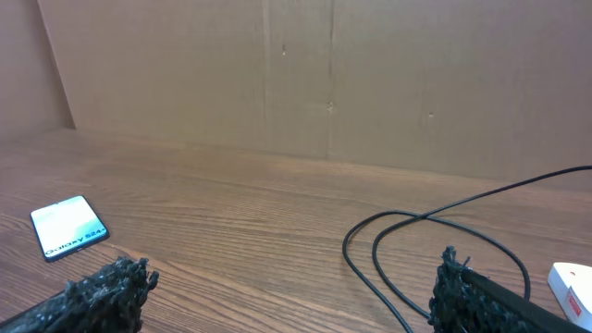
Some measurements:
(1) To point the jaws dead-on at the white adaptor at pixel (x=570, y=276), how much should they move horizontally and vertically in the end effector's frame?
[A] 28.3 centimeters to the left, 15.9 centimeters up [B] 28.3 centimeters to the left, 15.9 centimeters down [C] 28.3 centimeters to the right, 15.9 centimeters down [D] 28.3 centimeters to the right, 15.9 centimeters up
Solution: [C]
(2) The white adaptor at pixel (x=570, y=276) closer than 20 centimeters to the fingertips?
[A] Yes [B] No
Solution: [B]
